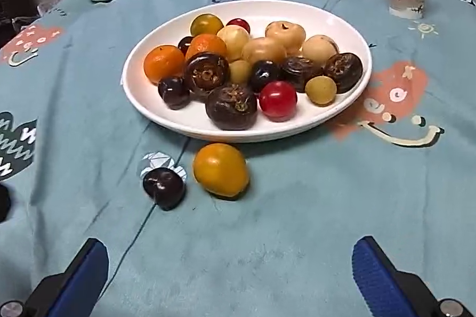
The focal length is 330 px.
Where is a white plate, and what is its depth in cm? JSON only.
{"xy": [309, 21], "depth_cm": 37.1}
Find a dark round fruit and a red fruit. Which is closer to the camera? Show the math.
Dark round fruit: at (163, 185), depth ≈ 23.6 cm
Red fruit: at (276, 98), depth ≈ 27.0 cm
Compare the depths: 23.6 < 27.0
Closer to the camera: dark round fruit
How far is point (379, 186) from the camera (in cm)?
22.5
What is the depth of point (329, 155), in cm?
24.8
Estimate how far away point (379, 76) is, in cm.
31.7
